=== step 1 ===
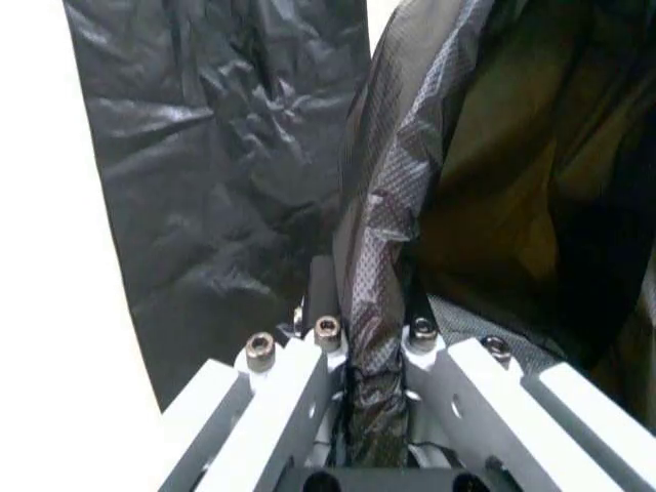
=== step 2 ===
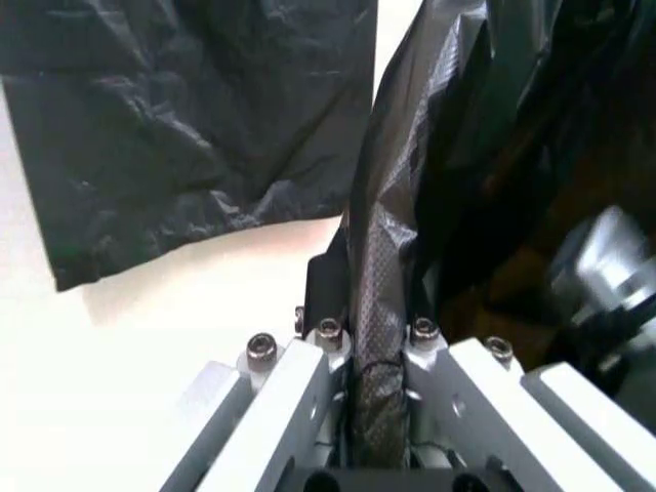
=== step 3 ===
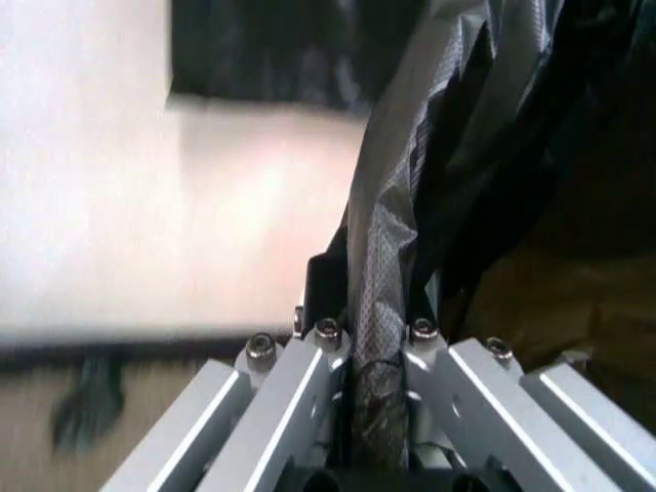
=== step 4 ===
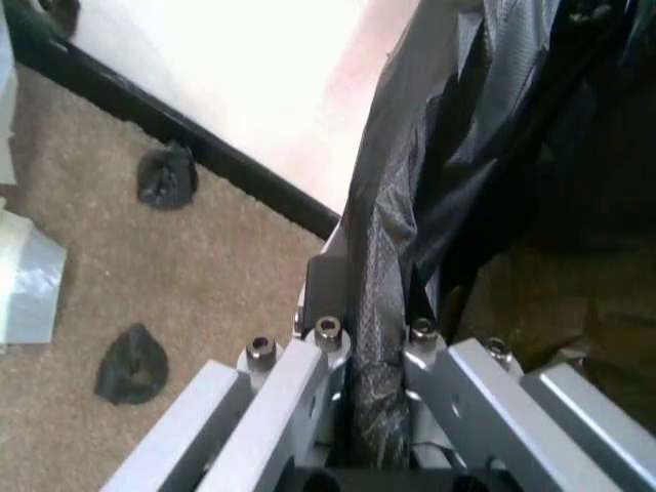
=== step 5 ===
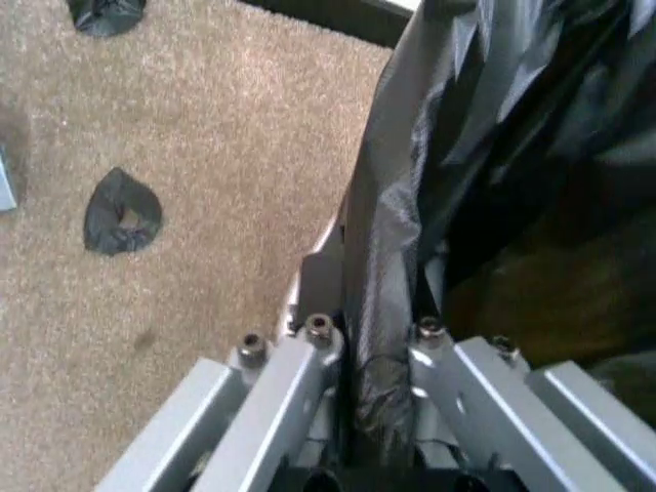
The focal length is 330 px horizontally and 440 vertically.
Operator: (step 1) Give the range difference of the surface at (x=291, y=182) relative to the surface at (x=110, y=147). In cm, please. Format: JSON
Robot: {"answer_cm": 13.3}
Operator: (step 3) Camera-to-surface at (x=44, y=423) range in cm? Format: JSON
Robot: {"answer_cm": 35.5}
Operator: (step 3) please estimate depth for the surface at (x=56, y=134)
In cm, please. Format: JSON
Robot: {"answer_cm": 28.6}
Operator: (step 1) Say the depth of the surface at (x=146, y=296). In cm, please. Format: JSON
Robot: {"answer_cm": 26.3}
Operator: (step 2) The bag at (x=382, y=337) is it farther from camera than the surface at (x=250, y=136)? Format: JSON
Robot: {"answer": false}
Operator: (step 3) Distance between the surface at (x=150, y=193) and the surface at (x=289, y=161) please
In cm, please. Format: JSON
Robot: {"answer_cm": 14.2}
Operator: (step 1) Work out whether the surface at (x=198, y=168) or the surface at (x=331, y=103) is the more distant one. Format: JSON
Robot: {"answer": "surface at (x=331, y=103)"}
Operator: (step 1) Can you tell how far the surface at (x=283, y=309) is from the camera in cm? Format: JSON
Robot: {"answer_cm": 38.4}
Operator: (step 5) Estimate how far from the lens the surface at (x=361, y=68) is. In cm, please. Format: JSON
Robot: {"answer_cm": 45.6}
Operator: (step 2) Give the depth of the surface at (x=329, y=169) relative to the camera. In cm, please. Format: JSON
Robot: {"answer_cm": 39.5}
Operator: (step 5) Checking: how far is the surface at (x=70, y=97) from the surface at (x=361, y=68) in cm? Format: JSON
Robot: {"answer_cm": 33.2}
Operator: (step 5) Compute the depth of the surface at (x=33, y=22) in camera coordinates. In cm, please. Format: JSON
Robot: {"answer_cm": 30.9}
